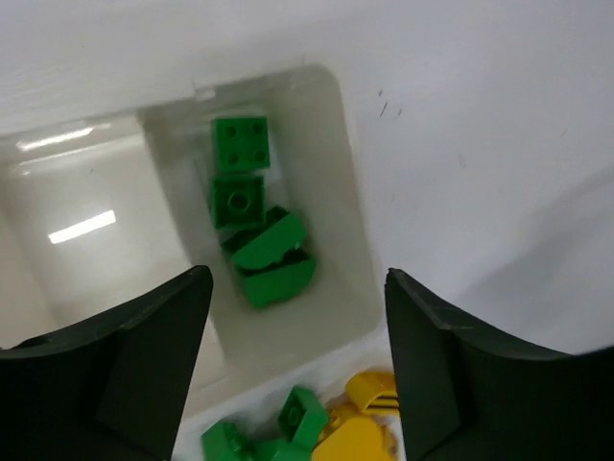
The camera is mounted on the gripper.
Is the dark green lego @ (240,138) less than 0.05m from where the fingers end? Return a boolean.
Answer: False
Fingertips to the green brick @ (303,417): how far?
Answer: 16.8cm.
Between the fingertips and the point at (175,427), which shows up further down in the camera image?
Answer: The point at (175,427).
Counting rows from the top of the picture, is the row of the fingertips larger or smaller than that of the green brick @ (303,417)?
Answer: Smaller.
